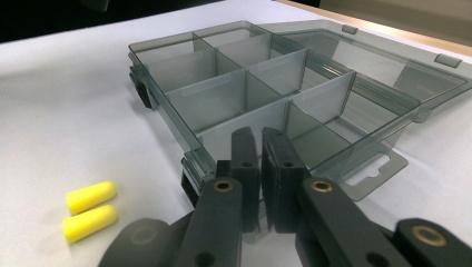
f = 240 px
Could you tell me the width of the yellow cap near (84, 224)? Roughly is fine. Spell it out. One centimetre
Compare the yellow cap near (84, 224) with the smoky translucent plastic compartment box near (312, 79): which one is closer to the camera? The yellow cap
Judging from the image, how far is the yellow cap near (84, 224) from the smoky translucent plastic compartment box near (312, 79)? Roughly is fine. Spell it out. Nineteen centimetres
